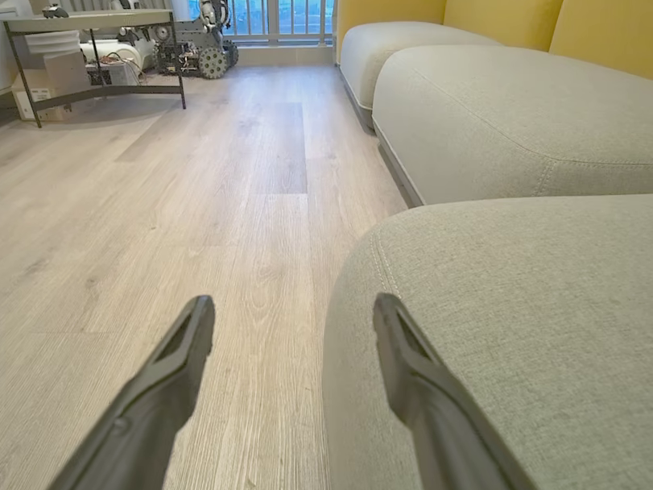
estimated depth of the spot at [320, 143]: 164.4cm
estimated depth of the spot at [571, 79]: 91.1cm
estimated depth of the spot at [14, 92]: 185.4cm
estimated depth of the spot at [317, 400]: 63.0cm
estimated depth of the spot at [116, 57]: 245.8cm
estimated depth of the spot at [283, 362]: 69.2cm
